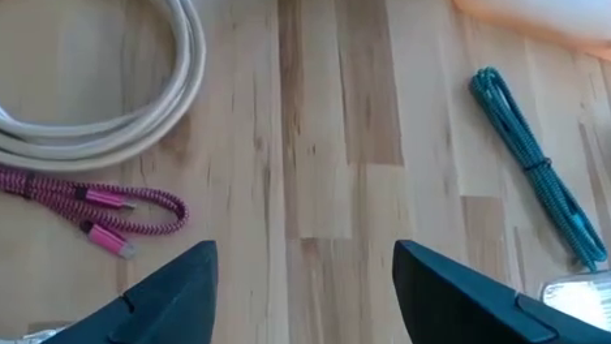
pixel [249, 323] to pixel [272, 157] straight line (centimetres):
10.1
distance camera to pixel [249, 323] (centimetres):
23.3
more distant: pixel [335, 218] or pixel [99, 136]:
pixel [335, 218]
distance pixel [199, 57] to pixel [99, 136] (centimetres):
7.4
